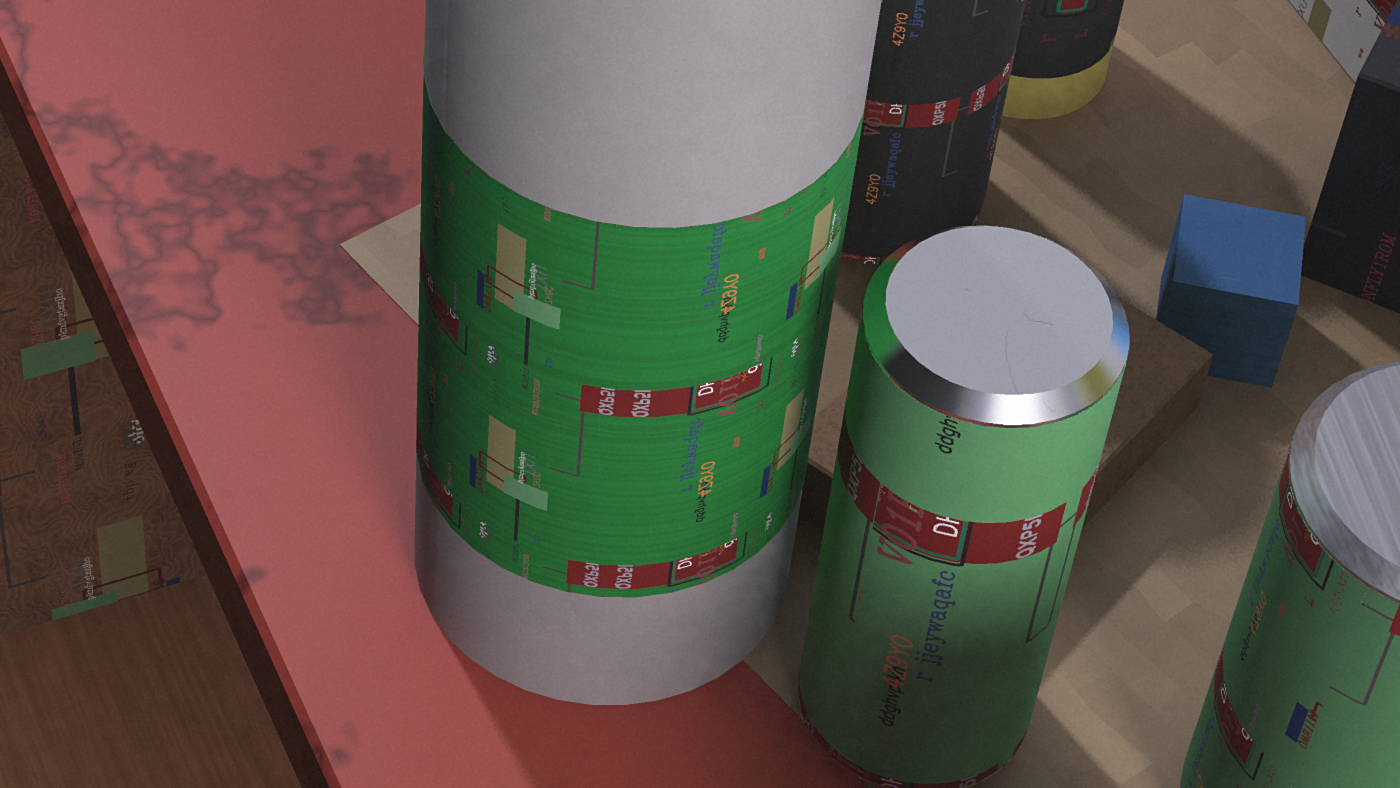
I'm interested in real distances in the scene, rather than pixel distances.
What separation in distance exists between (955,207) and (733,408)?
0.169m

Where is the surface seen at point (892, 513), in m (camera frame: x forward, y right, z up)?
(0.652, 0.039, -0.024)

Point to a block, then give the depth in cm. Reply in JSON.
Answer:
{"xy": [1233, 285], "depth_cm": 79.0}

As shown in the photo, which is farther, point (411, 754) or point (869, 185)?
point (869, 185)

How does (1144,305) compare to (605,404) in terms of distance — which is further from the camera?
(1144,305)

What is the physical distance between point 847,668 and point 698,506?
4.9 cm

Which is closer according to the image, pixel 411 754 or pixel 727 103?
pixel 727 103

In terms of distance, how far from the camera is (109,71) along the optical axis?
853 millimetres

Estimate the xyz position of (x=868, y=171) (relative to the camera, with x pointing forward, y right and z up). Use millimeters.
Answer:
(795, 41, 55)

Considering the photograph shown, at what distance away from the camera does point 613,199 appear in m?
0.610

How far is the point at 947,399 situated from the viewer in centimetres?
62.3

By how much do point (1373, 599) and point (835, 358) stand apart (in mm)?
213

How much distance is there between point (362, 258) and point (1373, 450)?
0.934ft

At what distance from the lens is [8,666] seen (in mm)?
1763

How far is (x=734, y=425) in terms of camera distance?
66.8 centimetres

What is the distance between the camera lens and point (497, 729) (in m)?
0.725

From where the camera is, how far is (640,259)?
0.621m

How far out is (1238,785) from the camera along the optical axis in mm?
685
